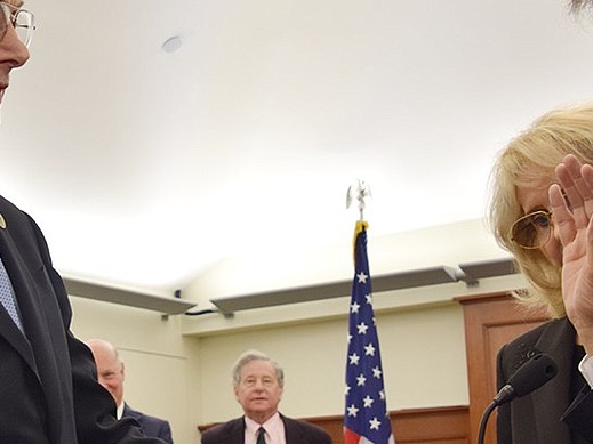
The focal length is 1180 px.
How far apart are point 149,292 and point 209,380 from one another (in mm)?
1309

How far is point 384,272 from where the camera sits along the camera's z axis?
373 inches

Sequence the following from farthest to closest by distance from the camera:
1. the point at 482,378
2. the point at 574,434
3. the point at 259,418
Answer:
1. the point at 482,378
2. the point at 259,418
3. the point at 574,434

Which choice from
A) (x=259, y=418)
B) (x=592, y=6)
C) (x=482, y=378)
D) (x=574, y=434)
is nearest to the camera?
(x=592, y=6)

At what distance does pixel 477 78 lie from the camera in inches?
310

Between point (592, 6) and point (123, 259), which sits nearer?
point (592, 6)

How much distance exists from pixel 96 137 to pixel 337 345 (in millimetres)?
3067

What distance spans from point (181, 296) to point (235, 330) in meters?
0.58

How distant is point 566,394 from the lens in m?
2.09

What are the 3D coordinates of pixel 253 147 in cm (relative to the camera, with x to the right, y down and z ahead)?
(-32, -55, 888)

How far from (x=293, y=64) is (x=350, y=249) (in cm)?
213

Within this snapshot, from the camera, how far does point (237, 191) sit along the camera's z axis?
9.43 metres

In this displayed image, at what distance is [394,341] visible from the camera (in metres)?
9.63

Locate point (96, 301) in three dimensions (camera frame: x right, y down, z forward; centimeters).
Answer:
(-164, 66, 969)

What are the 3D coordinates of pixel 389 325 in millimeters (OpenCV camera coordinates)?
(759, 854, 9696)

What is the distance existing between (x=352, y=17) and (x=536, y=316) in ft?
7.83

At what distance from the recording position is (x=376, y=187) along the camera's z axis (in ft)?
29.8

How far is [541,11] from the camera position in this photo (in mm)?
7371

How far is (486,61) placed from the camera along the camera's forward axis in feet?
25.4

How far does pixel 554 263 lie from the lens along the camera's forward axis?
2.20 meters

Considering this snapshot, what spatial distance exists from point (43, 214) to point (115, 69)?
150 centimetres

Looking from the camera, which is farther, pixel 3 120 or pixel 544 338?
pixel 3 120

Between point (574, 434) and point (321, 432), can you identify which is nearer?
point (574, 434)
